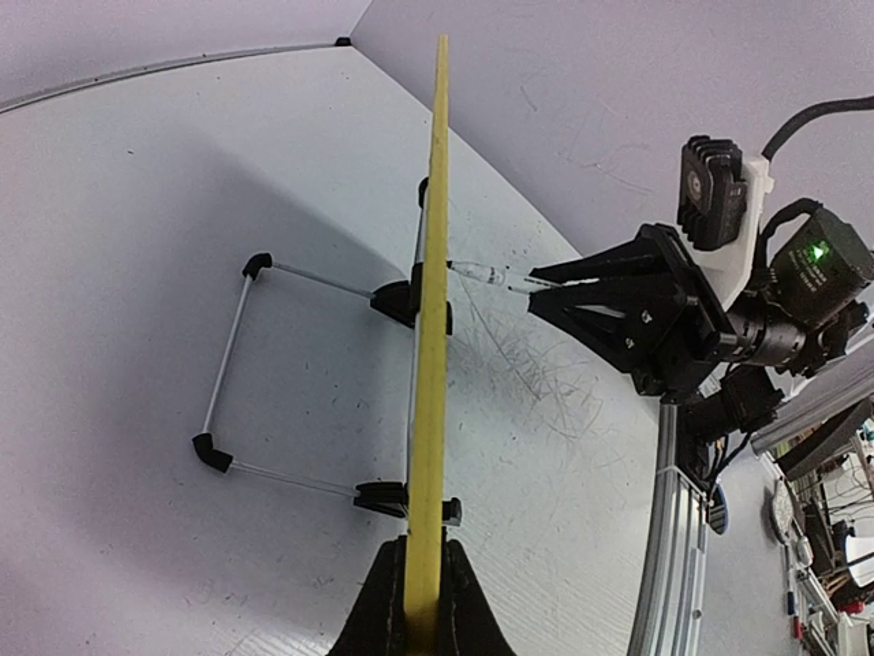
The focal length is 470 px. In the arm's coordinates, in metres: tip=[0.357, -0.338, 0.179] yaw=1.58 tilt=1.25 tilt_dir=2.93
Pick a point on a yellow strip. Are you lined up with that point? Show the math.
Yellow strip: at (429, 433)
Spot straight below the gripper: (245, 604)
Error right in the image ≈ -0.014 m (as if seen from straight overhead; perspective puts the point's pixel right of the landing spot)
Error up in the image ≈ 0.017 m
Image right, in the arm's axes = (cos(yaw), sin(yaw)) = (cos(1.58), sin(1.58)) = (-0.009, 1.000)
Image up, in the arm's axes = (-sin(yaw), cos(yaw)) = (-1.000, -0.009)
Move = error right · image right + error up · image up = -0.014 · (-0.009, 1.000) + 0.017 · (-1.000, -0.009) = (-0.017, -0.014) m
Goal = tip + move = (0.357, -0.338) + (-0.017, -0.014) = (0.340, -0.352) m
Distance to move = √((-0.017)² + (-0.014)²) = 0.022 m
Lined up (within 0.02 m)? 0.022 ≥ 0.02, so no
